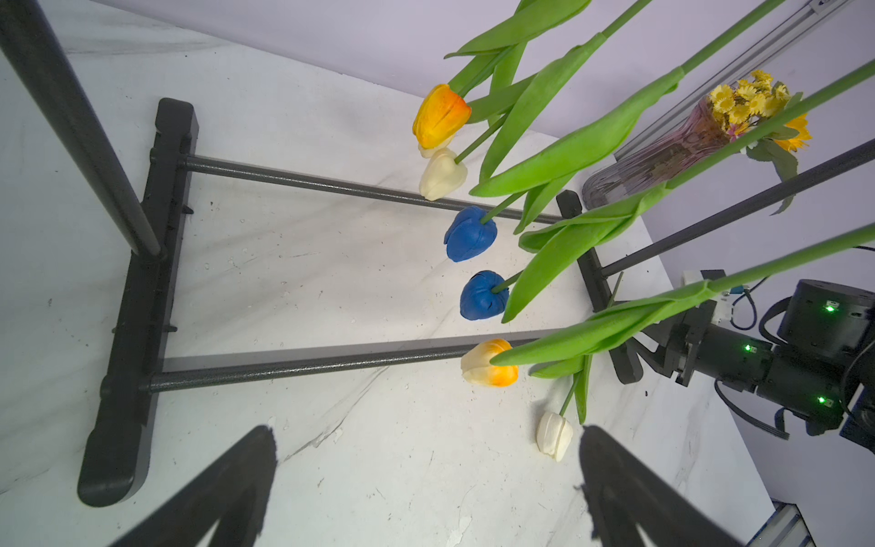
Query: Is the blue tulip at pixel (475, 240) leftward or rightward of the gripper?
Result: Right, as far as I can tell.
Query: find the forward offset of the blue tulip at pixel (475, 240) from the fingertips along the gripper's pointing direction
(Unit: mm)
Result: Approximately 165 millimeters.
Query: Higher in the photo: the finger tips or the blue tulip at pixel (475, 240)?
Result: In the photo, the blue tulip at pixel (475, 240) appears higher than the finger tips.
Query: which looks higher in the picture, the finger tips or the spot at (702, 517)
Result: In the picture, the finger tips appear higher than the spot at (702, 517).
